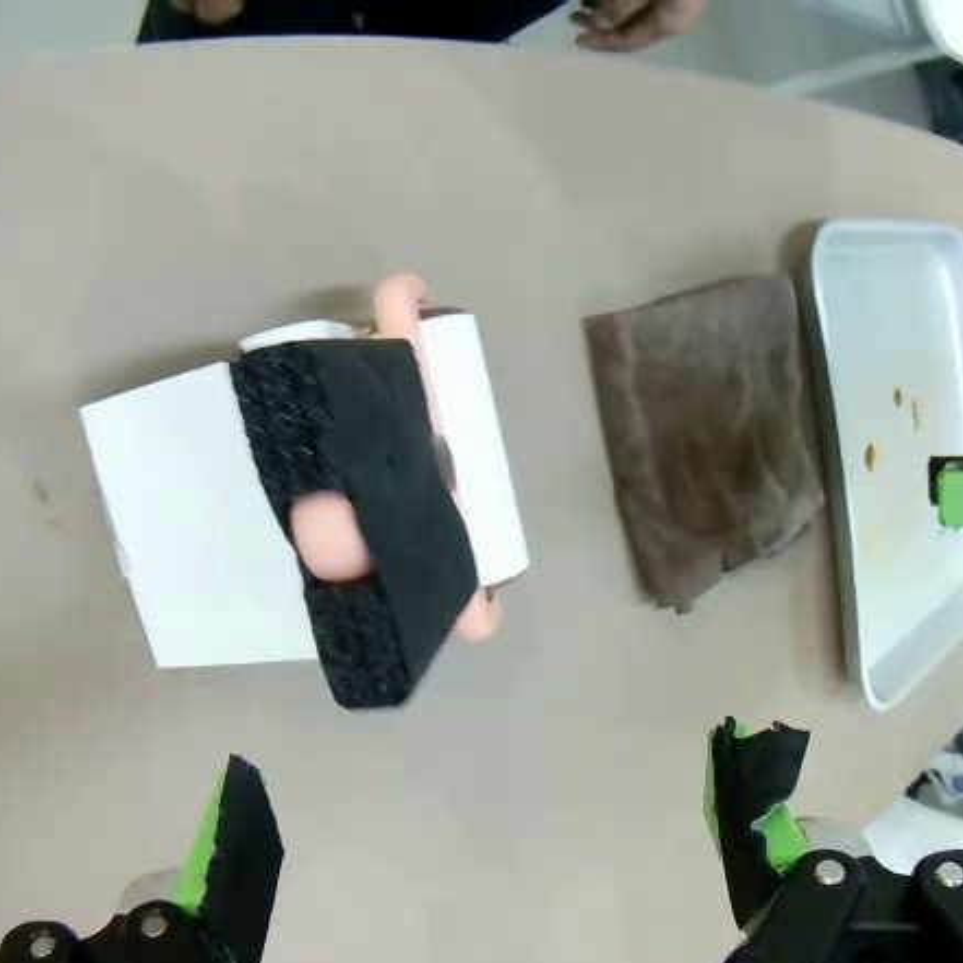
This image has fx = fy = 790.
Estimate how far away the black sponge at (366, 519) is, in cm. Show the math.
Physical span ≈ 7.5 cm
Opposite edges: (315, 342), (415, 684)
Span in pixels = √((415 - 315)² + (684 - 342)²) = 356 px
Depth = focal length · physical span / span in pixels = 790 · 7.5 / 356 = 16.6 cm
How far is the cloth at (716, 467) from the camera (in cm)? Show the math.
Physical span ≈ 15.8 cm
Opposite edges: (686, 294), (734, 569)
Span in pixels = √((734 - 686)² + (569 - 294)²) = 279 px
Depth = focal length · physical span / span in pixels = 790 · 15.8 / 279 = 44.7 cm
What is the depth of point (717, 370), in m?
0.426
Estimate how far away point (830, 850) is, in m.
0.100
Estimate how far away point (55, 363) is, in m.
0.254
